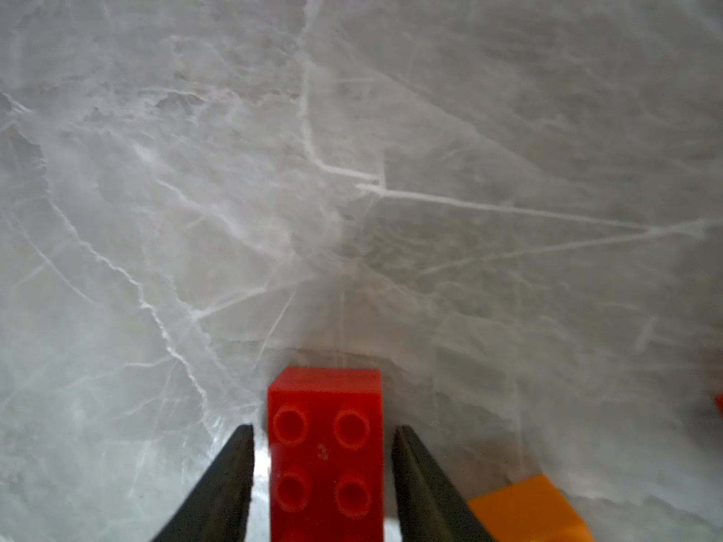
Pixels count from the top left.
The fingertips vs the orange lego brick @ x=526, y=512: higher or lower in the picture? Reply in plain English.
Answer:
In the picture, the fingertips appear higher than the orange lego brick @ x=526, y=512.
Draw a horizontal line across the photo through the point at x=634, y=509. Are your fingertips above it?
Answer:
Yes.
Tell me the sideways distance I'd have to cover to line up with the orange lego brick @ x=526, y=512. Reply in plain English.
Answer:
The arm's lateral step to align the jaws with the orange lego brick @ x=526, y=512 is 56 mm to the right.
